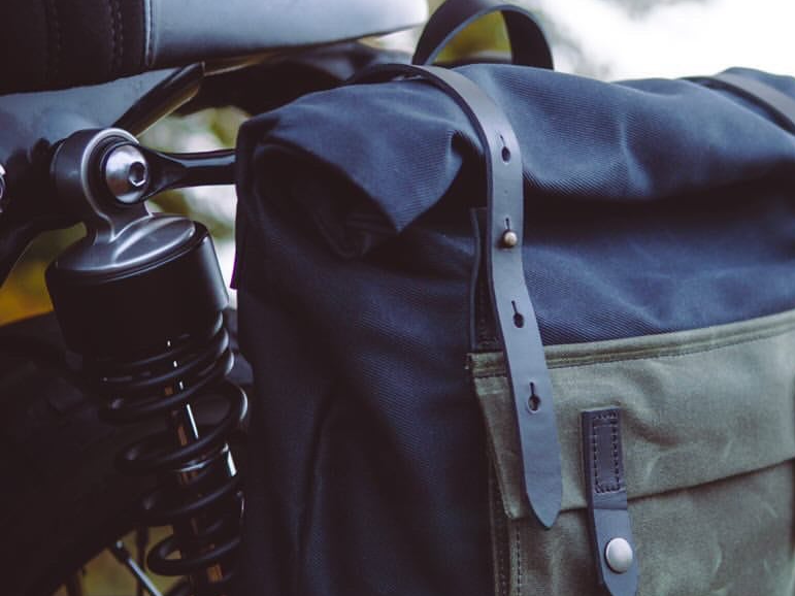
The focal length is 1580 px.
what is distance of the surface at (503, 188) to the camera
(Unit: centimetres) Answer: 75.9
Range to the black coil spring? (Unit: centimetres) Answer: 79.1
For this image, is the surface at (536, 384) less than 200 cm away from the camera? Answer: Yep.
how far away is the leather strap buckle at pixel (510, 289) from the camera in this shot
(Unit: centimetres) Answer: 75.9
